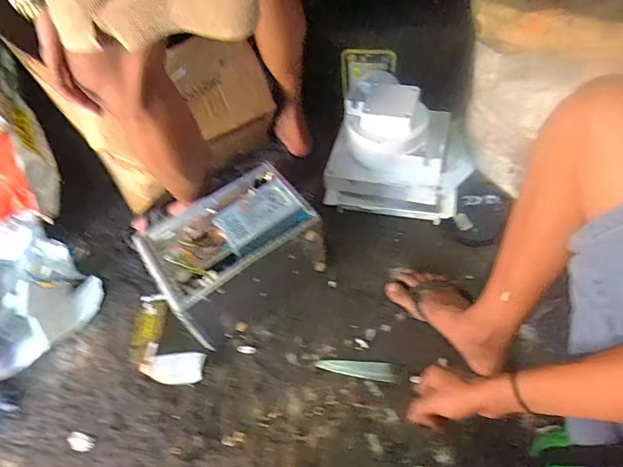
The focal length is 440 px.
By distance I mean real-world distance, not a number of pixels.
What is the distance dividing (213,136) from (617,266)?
72.5 cm

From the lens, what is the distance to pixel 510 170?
91.1 cm

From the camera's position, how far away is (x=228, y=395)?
80.1cm

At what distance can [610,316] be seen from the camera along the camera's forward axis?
49.3cm

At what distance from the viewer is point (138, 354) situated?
0.85 meters

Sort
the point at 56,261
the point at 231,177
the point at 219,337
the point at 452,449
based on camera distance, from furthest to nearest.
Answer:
the point at 231,177 > the point at 56,261 > the point at 219,337 > the point at 452,449

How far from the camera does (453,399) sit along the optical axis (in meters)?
0.56

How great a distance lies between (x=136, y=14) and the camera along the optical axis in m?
0.43

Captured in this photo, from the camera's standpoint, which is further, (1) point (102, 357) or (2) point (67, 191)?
(2) point (67, 191)

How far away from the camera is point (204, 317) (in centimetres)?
84.0

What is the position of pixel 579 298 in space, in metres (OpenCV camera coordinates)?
(0.311, 0.075, 0.511)

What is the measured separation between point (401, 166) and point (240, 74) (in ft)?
1.20

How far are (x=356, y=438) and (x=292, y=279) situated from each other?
30.9 cm

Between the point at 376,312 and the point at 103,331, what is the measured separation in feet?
1.82

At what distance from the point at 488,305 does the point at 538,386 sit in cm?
19.6

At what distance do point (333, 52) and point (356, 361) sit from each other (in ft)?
2.21

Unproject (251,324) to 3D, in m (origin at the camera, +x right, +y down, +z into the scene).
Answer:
(-0.116, 0.177, 0.853)

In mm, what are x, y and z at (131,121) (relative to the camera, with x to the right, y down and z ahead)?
(-248, -154, 605)

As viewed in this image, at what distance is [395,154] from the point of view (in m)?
0.89

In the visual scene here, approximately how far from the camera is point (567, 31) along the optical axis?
54.0 cm

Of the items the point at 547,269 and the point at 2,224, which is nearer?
the point at 547,269

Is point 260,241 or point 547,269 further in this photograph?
point 260,241

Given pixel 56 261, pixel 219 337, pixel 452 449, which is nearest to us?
pixel 452 449
